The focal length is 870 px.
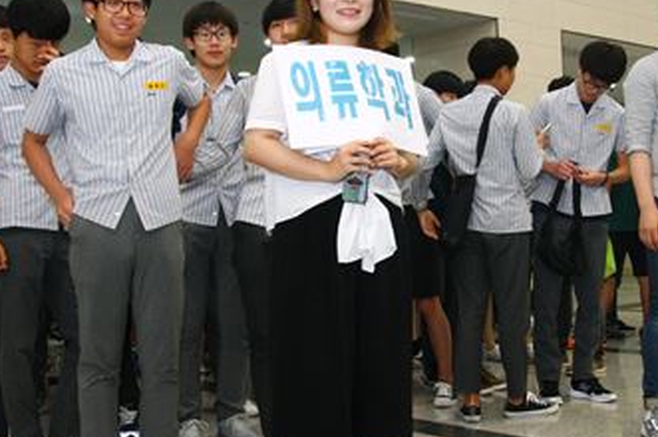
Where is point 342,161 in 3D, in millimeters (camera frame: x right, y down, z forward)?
(33, -131, 1991)

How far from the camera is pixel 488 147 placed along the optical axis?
3539mm

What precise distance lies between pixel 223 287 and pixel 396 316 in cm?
125

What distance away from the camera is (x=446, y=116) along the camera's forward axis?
3.61 m

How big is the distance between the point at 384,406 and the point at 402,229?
431 millimetres

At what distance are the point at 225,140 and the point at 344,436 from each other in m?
1.27

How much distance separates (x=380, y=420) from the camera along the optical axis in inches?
82.6

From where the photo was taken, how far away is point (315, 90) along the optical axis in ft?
6.67

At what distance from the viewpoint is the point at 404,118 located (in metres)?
2.13

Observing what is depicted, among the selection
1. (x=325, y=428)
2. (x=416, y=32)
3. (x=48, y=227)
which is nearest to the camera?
(x=325, y=428)

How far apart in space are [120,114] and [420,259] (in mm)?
1930

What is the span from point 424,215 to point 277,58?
1772 millimetres

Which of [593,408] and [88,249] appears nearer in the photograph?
[88,249]

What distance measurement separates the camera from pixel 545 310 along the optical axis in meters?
3.83

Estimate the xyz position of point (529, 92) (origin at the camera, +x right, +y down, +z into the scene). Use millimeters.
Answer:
(1948, -1224, 8247)

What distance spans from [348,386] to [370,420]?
0.35 ft

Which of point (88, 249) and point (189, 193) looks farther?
point (189, 193)

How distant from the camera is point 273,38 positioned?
308 centimetres

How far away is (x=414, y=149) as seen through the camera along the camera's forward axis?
214 centimetres

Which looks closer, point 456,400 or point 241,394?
point 241,394

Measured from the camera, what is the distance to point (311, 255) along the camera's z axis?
2067 millimetres

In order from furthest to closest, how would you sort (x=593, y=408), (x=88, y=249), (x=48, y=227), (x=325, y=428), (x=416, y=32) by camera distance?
(x=416, y=32), (x=593, y=408), (x=48, y=227), (x=88, y=249), (x=325, y=428)

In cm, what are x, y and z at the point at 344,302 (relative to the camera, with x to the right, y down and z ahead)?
(4, 20, 206)
